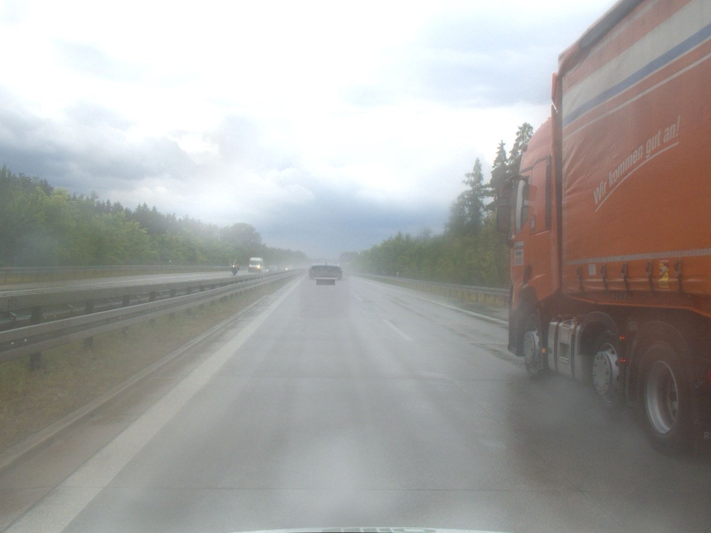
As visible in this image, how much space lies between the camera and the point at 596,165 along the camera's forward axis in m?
7.69

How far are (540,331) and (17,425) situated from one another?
6059 millimetres

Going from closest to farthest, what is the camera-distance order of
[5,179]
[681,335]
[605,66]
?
[681,335], [605,66], [5,179]

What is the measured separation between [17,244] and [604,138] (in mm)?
43081

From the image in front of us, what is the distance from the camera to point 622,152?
6957 mm

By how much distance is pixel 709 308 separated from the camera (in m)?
5.67

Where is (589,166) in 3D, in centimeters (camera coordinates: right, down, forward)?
(256, -105, 792)

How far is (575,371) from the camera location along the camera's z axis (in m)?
8.13

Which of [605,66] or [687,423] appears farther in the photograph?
[605,66]

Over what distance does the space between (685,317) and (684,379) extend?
2.34 feet

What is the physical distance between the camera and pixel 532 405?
810 cm

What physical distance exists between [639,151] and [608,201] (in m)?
0.88

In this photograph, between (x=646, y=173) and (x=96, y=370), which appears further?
(x=96, y=370)

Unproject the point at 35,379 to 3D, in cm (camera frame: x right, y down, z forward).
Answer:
(-365, 123, 812)

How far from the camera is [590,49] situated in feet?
25.5

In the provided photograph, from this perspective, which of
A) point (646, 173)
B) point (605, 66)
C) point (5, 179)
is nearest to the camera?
point (646, 173)

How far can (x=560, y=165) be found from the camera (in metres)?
8.99

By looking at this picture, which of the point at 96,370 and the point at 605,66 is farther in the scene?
the point at 96,370

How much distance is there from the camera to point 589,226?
7.89 m

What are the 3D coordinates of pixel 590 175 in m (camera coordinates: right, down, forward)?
(2.56, -0.94, 7.85)

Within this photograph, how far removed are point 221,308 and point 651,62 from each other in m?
17.2

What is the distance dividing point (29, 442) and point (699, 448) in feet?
18.0

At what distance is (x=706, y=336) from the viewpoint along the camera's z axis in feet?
19.0
